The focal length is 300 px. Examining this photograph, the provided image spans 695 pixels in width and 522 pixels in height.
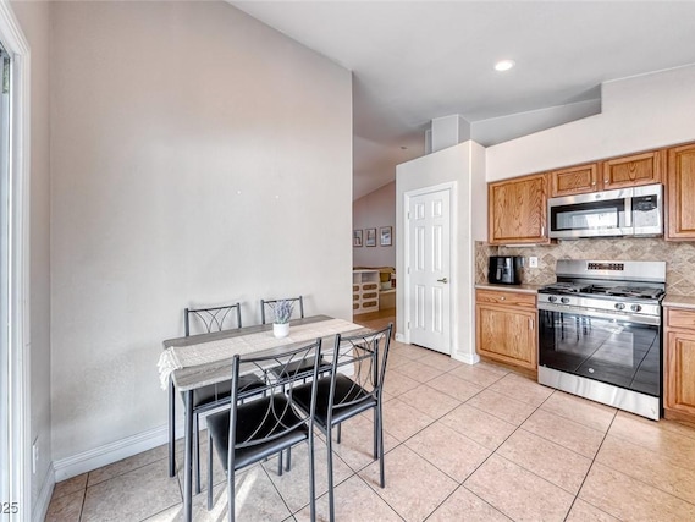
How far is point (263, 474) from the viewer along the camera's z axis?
5.56 feet

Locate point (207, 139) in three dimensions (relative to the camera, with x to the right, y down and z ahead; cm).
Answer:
(-99, -85, 205)

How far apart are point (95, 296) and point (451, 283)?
10.7ft

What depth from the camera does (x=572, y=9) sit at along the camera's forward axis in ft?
6.97

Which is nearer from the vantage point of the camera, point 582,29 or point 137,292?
point 137,292

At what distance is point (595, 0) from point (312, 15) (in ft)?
6.45

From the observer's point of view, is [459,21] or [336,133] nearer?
[459,21]

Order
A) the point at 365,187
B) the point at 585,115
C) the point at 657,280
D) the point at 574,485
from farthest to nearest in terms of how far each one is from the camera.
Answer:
the point at 365,187, the point at 585,115, the point at 657,280, the point at 574,485

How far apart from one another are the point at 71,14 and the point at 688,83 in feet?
14.2

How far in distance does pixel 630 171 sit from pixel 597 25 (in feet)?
4.04

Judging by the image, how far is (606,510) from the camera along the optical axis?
4.91 ft

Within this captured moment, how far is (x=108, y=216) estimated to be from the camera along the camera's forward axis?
5.55 feet

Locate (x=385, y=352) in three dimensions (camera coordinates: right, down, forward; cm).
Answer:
(21, 51, 167)

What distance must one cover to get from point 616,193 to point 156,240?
3766 millimetres

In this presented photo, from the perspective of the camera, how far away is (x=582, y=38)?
7.86 ft

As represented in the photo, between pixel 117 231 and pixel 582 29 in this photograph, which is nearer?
pixel 117 231

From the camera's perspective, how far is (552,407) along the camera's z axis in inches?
97.9

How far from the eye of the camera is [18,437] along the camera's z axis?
1123mm

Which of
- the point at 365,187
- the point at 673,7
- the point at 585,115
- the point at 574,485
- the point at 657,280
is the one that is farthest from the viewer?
the point at 365,187

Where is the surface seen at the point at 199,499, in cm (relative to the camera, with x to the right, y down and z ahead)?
(-77, 123, 151)

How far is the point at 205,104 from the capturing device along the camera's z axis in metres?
2.05

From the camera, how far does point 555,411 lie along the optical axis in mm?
2431

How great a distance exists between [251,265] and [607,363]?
3.00 meters
